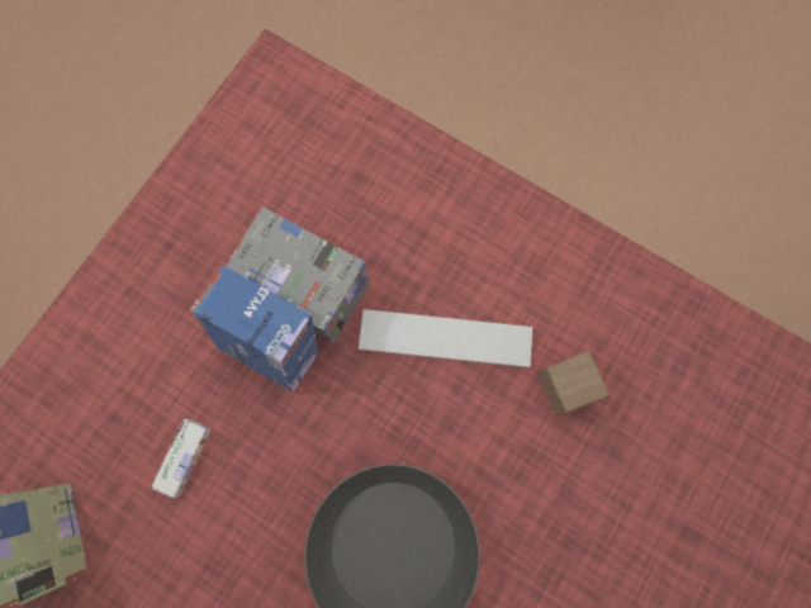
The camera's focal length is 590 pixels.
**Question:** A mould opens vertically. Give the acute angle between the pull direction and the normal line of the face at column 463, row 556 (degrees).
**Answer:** 56°

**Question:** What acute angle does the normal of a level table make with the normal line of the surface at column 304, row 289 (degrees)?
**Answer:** 0°

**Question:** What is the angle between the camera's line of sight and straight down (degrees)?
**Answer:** 12°

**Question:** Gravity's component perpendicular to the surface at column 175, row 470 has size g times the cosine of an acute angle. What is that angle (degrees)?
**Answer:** 0°

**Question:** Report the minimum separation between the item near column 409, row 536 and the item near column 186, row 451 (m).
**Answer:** 0.105m

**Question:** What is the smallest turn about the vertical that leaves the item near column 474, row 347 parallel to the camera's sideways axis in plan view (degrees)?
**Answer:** 6°

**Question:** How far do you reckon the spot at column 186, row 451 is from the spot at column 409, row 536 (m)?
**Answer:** 0.181m

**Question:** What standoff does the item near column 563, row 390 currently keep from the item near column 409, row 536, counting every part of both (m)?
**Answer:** 0.099m

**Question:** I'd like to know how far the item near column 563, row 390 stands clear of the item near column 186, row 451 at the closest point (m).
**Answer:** 0.262m

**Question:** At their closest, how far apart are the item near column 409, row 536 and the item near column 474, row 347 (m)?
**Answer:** 0.087m

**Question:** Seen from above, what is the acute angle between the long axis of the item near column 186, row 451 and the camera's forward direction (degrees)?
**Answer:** 23°

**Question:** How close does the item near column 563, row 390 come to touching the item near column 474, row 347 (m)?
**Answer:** 0.007m

